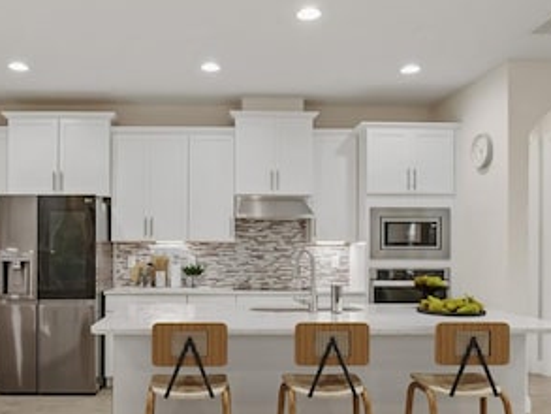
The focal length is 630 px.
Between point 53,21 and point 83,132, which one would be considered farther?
point 83,132

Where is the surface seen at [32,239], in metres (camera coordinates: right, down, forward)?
(-2.31, 0.31, 5.79)

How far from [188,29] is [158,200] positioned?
2335 mm

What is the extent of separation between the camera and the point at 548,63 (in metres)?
5.69

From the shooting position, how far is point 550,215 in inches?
288

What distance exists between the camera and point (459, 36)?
496cm

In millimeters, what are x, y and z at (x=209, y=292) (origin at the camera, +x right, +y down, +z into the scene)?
(-669, 866, 6242)

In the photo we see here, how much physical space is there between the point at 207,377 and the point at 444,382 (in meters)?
1.19

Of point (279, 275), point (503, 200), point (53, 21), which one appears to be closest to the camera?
point (53, 21)

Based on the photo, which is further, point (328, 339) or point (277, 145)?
point (277, 145)

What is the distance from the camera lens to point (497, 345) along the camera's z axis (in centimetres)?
313

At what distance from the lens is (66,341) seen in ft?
18.7

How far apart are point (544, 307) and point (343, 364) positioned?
5037mm

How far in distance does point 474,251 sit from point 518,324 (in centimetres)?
259

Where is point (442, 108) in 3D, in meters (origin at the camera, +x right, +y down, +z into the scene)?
(1.77, -1.04, 7.08)

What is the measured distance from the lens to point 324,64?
559 centimetres

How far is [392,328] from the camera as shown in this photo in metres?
3.34

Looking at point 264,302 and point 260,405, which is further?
point 264,302

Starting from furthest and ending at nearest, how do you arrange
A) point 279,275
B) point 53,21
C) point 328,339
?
point 279,275
point 53,21
point 328,339

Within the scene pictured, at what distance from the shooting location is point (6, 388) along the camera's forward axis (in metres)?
5.60

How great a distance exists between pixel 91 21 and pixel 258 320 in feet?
7.95

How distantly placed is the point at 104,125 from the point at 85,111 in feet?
1.38

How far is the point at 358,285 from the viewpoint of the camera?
6.68m
